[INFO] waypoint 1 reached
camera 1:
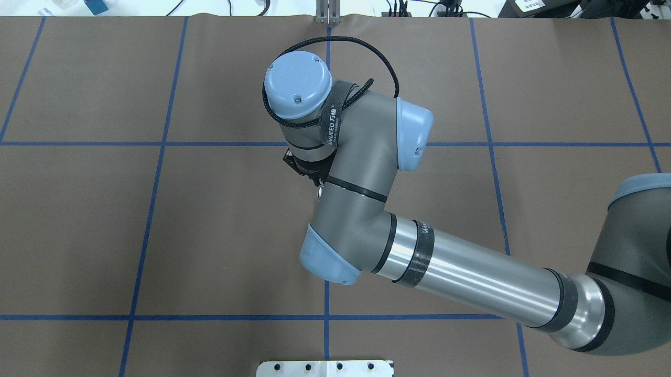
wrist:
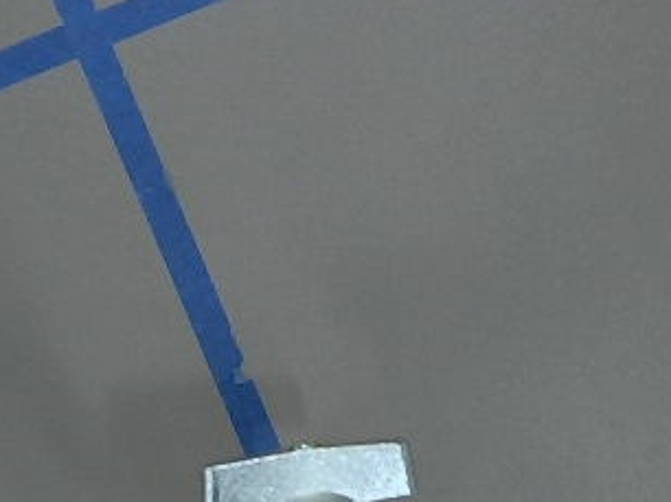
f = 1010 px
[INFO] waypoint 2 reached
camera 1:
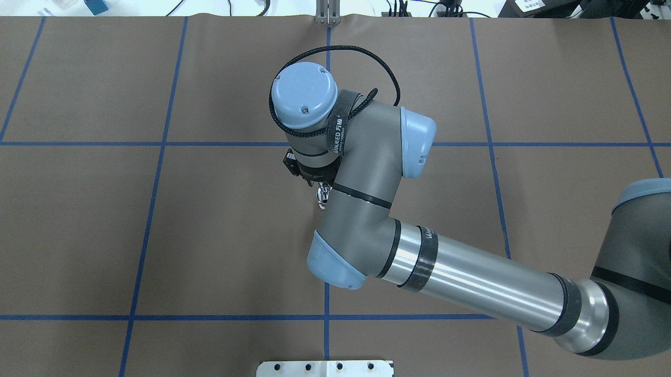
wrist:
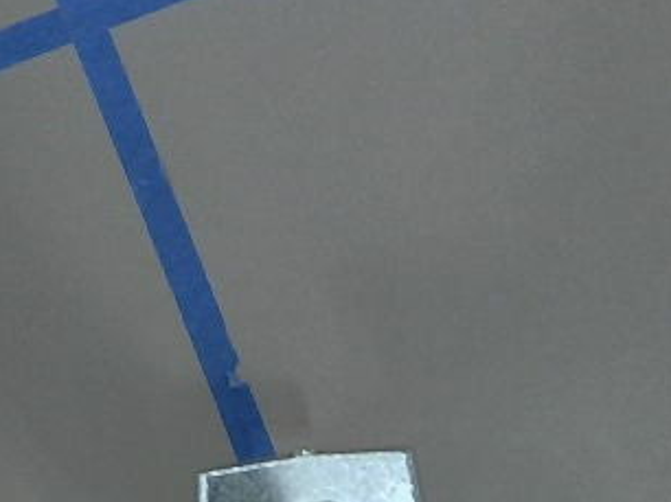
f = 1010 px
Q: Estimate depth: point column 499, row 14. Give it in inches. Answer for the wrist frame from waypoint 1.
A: It's about 11.4 inches away.
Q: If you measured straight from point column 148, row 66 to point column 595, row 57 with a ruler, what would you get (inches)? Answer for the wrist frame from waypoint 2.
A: Estimated: 4.7 inches.
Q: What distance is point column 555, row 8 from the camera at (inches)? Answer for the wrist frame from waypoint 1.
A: It's about 11.5 inches away.
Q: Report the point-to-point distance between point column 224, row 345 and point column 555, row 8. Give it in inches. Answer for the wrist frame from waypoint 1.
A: roughly 5.3 inches
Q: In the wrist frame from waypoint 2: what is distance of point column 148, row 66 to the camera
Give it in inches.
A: I'd say 10.4 inches.
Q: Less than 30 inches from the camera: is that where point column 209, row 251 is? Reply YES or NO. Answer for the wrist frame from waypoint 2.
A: YES.
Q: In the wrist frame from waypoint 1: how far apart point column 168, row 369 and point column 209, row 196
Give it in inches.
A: Best guess: 1.9 inches.
